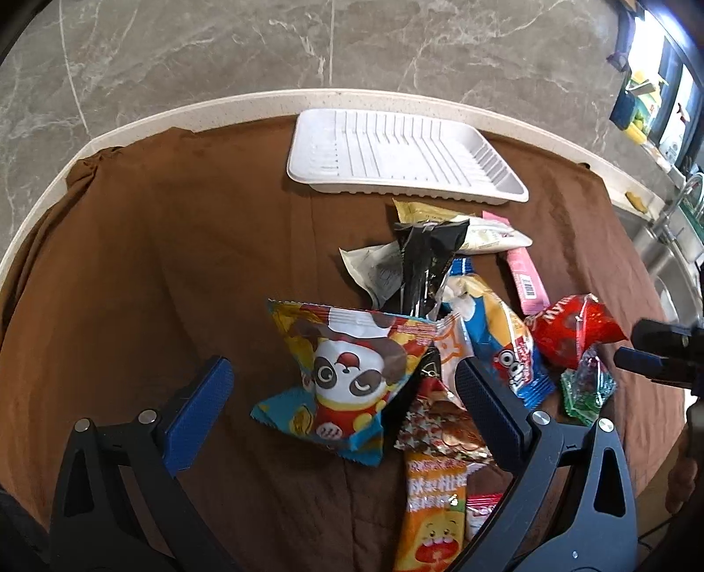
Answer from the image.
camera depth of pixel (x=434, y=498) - 4.9 inches.
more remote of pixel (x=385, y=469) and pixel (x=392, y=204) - Pixel (x=392, y=204).
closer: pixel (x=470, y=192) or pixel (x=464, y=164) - Pixel (x=470, y=192).
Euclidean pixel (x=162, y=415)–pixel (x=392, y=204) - 10.4 inches.
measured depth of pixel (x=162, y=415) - 2.5 inches.
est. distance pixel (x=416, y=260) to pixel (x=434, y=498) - 6.0 inches.
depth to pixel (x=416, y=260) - 6.5 inches.
